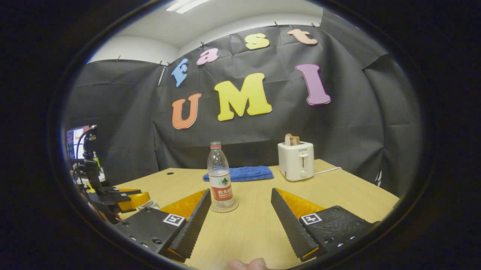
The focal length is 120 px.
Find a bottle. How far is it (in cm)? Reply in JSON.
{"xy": [218, 165], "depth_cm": 31.1}
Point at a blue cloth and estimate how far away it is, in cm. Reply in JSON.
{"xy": [244, 173], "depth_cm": 54.6}
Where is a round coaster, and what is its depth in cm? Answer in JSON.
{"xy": [221, 210], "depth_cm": 28.8}
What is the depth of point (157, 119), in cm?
102.2
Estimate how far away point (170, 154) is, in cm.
94.5
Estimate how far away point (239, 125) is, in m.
0.72
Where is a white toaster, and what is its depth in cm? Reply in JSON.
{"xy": [296, 155], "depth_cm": 41.1}
